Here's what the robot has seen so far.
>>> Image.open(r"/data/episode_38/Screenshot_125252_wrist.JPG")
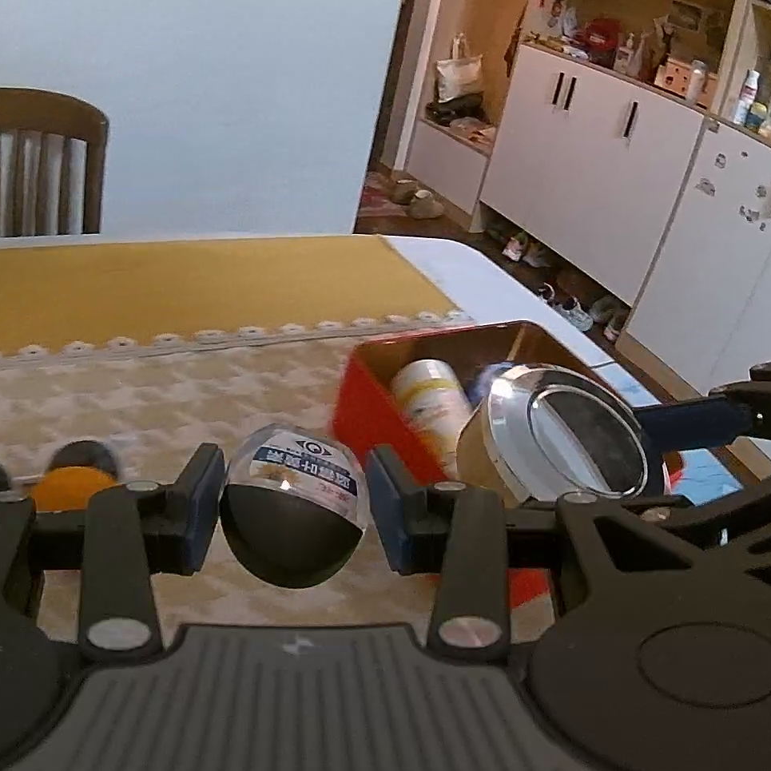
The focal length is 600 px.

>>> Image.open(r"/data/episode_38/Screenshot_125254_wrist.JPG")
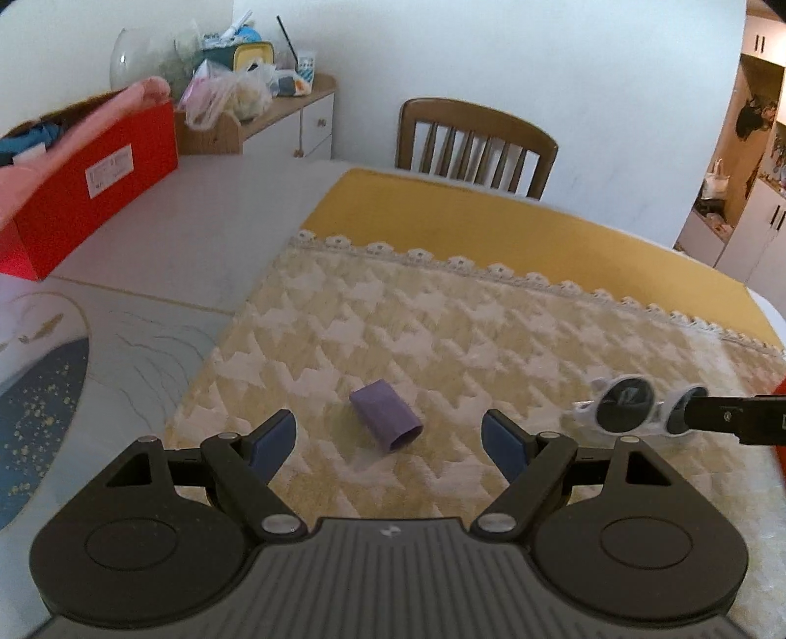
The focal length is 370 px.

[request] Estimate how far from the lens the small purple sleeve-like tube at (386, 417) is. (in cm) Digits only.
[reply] 17.5
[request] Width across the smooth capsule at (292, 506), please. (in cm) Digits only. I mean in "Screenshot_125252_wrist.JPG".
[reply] 3.6
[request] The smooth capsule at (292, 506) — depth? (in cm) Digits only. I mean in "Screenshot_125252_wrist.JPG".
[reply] 13.6
